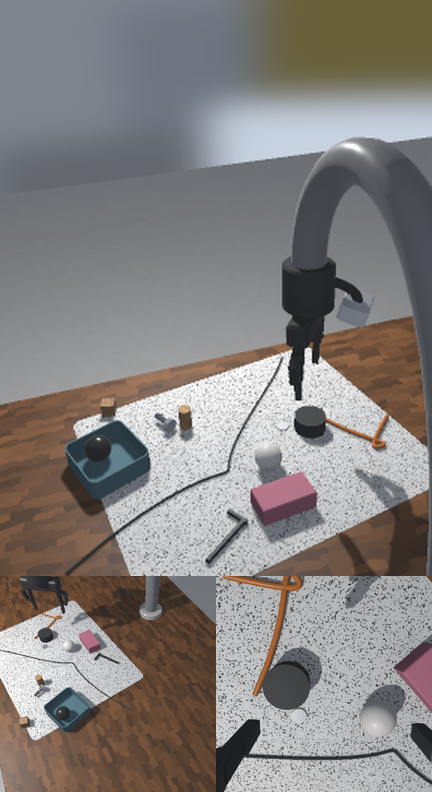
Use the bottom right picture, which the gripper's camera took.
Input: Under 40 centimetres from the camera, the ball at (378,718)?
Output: yep
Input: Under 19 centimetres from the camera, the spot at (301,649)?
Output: nope
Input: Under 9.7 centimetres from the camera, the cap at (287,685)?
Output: nope
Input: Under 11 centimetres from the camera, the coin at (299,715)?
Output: nope
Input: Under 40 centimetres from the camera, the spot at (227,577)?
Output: yep
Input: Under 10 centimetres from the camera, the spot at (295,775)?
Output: nope
